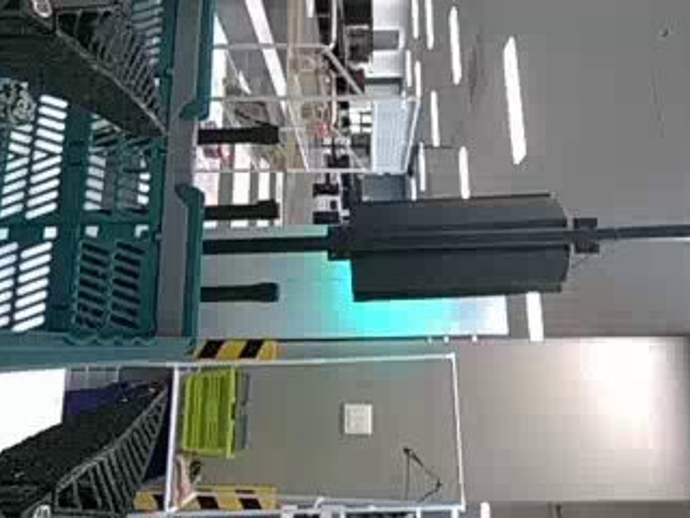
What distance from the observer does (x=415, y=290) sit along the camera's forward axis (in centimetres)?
155.2

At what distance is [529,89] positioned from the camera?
4.17m

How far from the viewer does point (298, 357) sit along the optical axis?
2169 mm

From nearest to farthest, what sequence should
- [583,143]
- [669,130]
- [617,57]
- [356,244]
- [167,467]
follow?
1. [356,244]
2. [167,467]
3. [669,130]
4. [617,57]
5. [583,143]

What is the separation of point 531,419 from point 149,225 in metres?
1.99

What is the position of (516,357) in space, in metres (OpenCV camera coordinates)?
(0.778, 0.445, 2.104)

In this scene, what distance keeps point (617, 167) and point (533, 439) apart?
1.71m

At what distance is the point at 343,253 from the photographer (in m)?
1.48

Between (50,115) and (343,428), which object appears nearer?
(50,115)

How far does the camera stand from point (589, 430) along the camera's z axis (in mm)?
2014

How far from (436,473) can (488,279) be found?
3.238 feet

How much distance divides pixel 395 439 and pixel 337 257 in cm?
102.0

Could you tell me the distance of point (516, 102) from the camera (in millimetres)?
4442

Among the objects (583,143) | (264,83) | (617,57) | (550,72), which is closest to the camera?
(617,57)

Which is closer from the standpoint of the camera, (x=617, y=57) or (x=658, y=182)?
(x=658, y=182)

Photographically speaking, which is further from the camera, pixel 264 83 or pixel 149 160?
pixel 264 83

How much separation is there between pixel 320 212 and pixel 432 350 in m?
7.79

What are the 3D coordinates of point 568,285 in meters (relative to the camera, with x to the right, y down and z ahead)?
(1.636, 0.198, 3.386)

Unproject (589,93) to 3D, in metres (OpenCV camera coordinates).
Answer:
(1.635, -1.102, 3.069)

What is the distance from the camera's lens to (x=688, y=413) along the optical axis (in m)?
2.01

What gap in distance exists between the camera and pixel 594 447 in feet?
6.55

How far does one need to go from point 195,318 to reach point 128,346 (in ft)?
0.43

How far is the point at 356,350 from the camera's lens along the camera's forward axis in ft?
7.09
